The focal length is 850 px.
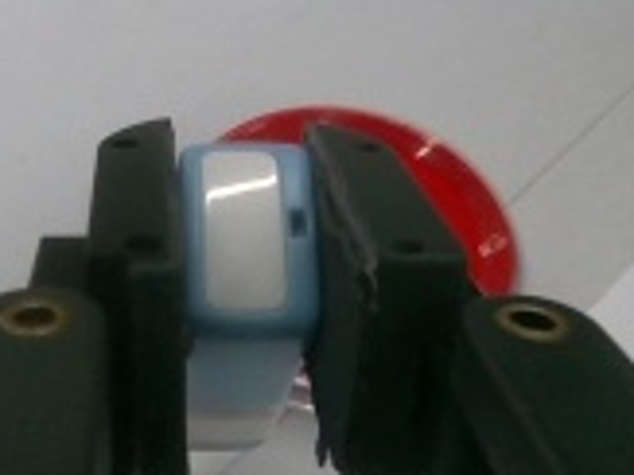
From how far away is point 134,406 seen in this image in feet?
0.282

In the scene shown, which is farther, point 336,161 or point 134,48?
point 134,48

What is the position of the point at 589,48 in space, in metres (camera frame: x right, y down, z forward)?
(0.080, -0.056, 0.273)

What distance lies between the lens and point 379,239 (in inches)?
3.47

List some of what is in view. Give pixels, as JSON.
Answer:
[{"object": "red dish", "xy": [433, 173]}]

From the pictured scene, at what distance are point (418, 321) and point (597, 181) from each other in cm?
16.3

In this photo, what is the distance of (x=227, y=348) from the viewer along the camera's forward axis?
101mm

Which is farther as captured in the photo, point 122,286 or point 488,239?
point 488,239

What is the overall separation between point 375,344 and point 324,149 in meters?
0.032

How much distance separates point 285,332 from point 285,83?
15.1 cm

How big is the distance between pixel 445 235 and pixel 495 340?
1.6cm

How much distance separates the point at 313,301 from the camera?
10.1 cm

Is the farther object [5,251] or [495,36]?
[495,36]

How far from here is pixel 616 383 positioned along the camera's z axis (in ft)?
0.243

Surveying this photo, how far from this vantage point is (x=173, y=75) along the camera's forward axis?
0.775 feet

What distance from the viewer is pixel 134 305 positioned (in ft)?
0.269

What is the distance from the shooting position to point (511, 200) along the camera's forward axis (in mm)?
227

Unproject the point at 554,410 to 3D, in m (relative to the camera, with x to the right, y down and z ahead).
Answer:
(0.018, 0.014, 0.070)
